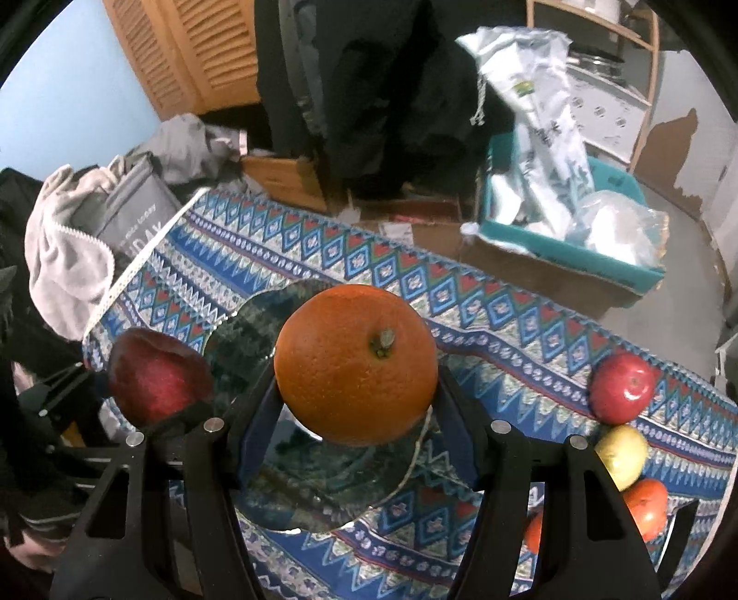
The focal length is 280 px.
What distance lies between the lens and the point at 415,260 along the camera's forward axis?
316mm

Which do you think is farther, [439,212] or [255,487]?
[439,212]

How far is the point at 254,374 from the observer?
0.29 meters

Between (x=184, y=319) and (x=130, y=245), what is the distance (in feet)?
1.03

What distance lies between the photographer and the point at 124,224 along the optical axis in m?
0.45

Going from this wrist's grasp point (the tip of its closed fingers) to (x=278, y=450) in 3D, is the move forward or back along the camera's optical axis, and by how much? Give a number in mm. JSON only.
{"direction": "forward", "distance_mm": 121}

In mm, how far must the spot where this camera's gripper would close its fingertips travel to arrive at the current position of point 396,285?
195

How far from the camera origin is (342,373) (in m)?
0.09

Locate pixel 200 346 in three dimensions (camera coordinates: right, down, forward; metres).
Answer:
(-0.209, 0.064, 0.337)

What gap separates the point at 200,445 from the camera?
63 mm

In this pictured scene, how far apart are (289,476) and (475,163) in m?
0.57

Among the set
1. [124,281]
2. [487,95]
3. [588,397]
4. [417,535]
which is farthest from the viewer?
[124,281]

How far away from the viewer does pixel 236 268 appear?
1.266ft

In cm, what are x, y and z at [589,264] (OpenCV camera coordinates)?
(34.9, -5.2, 31.9)

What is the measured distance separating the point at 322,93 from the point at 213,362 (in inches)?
17.51

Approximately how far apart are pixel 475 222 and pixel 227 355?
39.8 centimetres

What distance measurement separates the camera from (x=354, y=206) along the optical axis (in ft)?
2.90

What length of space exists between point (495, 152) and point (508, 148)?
3.3cm

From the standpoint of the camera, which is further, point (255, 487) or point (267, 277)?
point (267, 277)

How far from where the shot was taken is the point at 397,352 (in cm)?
8.9

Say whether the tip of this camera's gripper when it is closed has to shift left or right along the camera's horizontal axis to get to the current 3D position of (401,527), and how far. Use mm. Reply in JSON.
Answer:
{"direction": "right", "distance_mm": 35}

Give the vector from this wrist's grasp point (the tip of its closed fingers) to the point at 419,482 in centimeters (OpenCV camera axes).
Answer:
(5.0, 11.4, 6.4)

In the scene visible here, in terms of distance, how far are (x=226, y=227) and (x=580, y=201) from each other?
1.904 feet

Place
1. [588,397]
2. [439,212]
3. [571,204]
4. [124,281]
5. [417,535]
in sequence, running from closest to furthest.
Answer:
[417,535] < [588,397] < [571,204] < [124,281] < [439,212]

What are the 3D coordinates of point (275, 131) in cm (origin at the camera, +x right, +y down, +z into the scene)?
(-18.3, -37.6, 54.2)

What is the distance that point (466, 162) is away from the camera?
1.581ft

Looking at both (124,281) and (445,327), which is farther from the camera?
(124,281)
